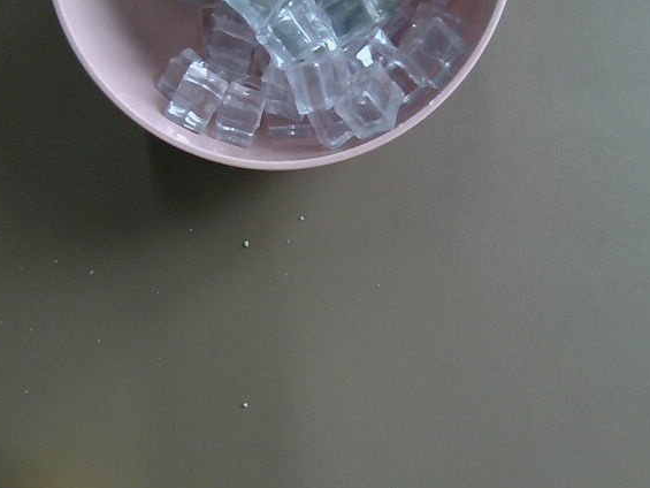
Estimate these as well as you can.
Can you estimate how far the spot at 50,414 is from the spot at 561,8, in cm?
approx 40.1 cm
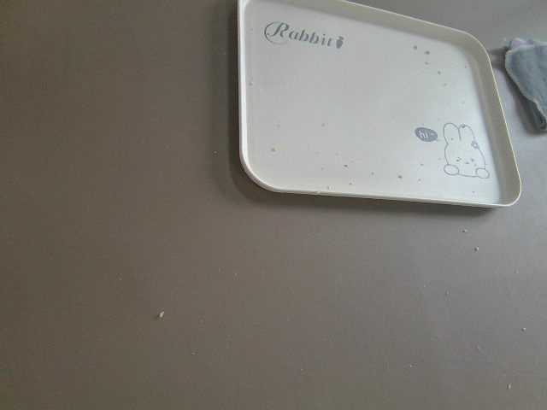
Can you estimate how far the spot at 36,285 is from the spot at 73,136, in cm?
approx 11.2 cm
